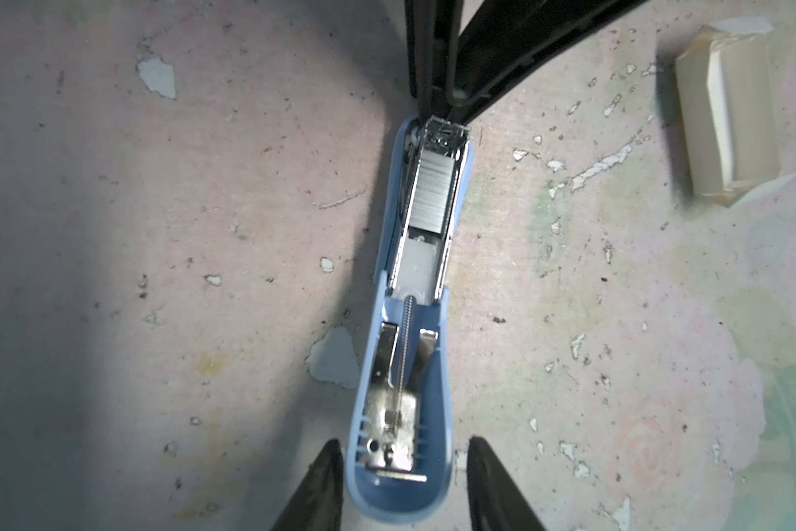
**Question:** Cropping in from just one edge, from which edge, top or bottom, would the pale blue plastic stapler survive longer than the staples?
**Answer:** top

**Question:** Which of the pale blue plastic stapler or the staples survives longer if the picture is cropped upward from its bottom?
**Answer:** the staples

